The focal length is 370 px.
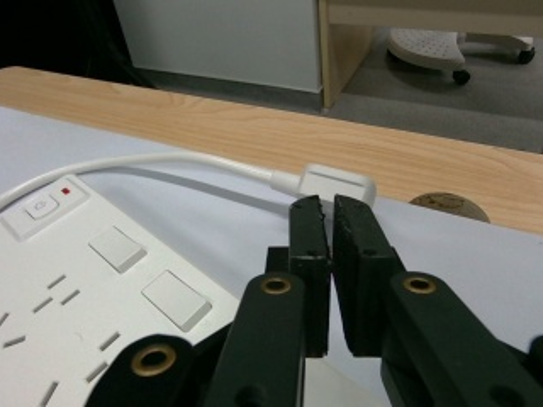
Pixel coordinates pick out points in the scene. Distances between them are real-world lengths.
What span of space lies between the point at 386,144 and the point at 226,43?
1.334 m

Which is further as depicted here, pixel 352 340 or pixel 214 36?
pixel 214 36

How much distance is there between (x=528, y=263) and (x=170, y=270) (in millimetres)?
163

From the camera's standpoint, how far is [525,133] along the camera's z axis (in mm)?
1227

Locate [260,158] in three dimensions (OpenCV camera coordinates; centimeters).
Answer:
(-0.8, -3.4, 28.4)

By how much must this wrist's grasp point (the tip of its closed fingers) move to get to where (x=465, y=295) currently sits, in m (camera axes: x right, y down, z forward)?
(0.070, 0.035, 0.046)

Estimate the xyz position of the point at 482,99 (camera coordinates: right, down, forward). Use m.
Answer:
(0.840, -0.415, 1.408)

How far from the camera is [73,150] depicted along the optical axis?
287mm

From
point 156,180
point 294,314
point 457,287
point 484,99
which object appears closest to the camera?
point 294,314

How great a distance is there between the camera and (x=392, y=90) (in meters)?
1.536

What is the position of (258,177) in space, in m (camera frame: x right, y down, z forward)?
(-0.006, -0.014, 0.199)

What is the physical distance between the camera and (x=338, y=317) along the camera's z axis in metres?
0.161

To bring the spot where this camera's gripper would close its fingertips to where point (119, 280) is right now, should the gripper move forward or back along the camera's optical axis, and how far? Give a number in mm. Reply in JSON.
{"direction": "forward", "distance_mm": 48}

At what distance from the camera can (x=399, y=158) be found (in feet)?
0.863

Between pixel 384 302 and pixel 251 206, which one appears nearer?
pixel 384 302

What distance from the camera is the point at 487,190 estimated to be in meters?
0.229

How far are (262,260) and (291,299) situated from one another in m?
0.121

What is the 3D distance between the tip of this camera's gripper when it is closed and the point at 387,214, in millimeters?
99

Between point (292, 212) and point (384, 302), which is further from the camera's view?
point (292, 212)

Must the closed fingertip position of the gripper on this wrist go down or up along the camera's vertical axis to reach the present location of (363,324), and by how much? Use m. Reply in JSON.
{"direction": "down", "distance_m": 0.019}

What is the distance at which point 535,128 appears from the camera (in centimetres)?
123.9

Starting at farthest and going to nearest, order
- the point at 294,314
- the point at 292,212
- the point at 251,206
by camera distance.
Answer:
1. the point at 251,206
2. the point at 292,212
3. the point at 294,314

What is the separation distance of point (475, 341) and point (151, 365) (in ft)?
0.161

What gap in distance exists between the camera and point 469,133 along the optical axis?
1.268 m

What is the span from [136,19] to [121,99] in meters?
1.374

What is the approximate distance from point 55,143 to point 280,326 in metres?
0.299

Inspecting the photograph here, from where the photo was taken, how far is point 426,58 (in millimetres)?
1502
